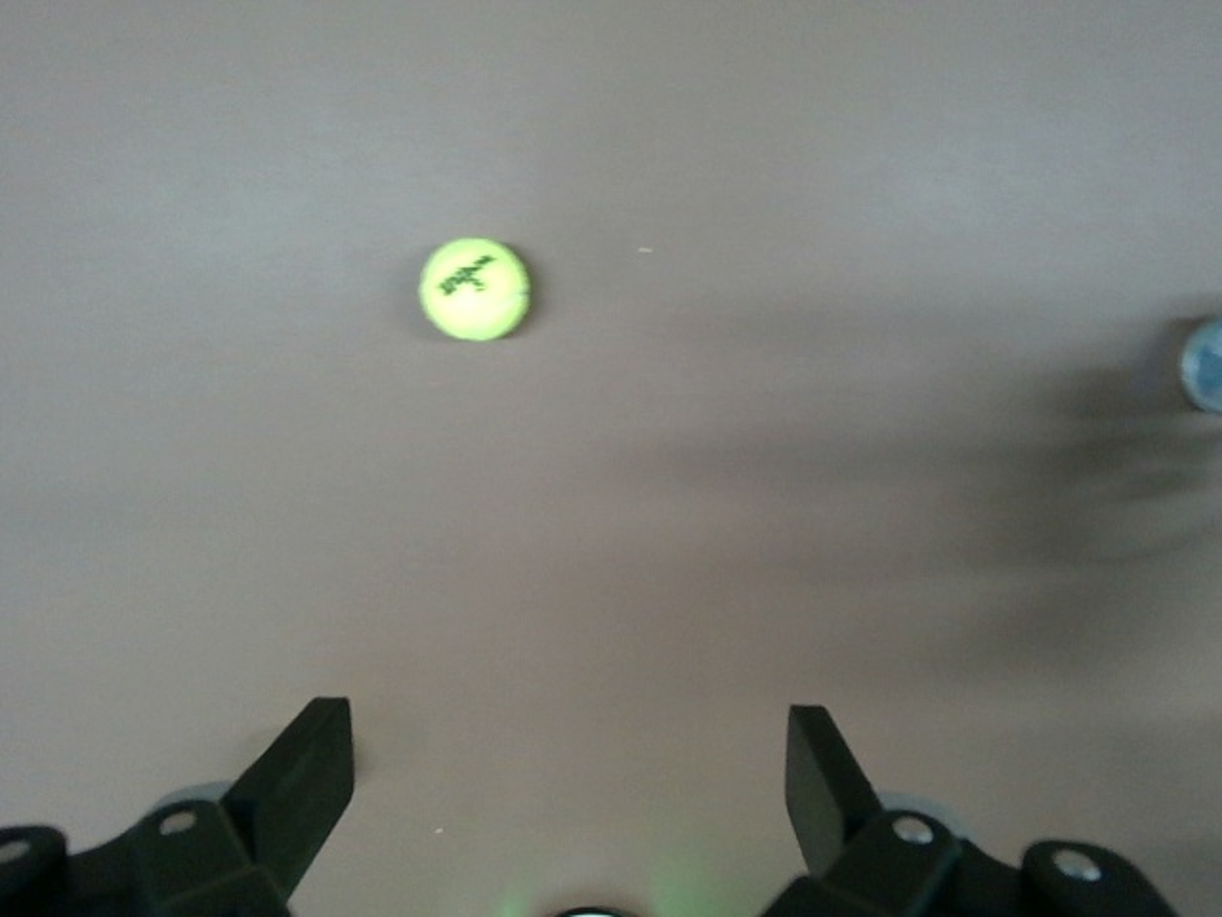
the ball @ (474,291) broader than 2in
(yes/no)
Yes
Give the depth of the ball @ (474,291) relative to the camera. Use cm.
48cm
